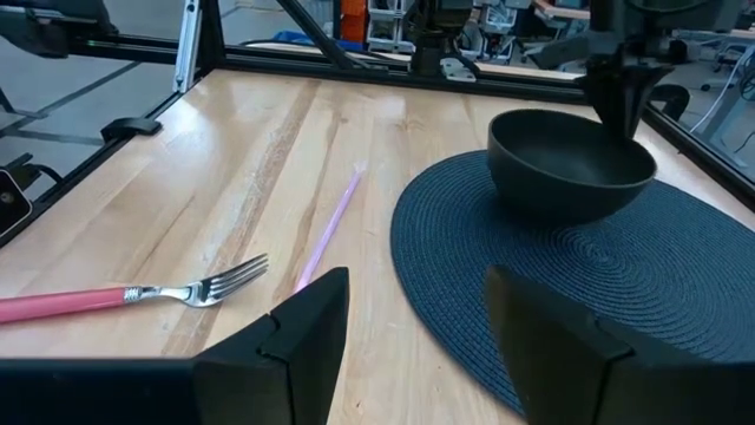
What horizontal direction, left or right, takes the pink straw at (313,261) to the placemat at (654,265) in this picture? -> right
From the fork at (210,289), is the gripper toward the right or left edge of the image? -> right
Quick question: up or down in the image to get the gripper away from the fork at (210,289)? -> up
Determine whether a 30 centimetres forward translation of the gripper moves the fingertips beyond the point level with the fork at (210,289). -> yes
